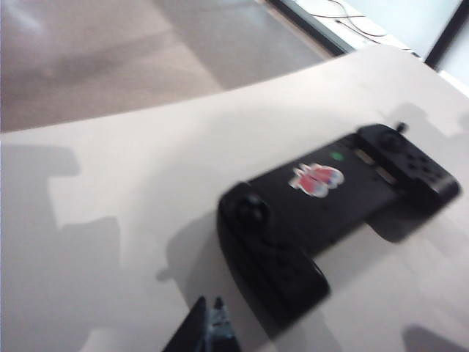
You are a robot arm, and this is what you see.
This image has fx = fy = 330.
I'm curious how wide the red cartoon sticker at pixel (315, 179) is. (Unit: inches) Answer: Looks like 1.5 in.
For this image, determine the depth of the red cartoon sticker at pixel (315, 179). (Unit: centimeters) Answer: I'd estimate 29.6 cm.
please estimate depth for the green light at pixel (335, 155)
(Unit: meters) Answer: 0.318 m or so.
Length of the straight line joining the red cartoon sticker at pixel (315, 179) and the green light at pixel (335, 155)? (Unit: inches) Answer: About 1.6 in, straight-line.
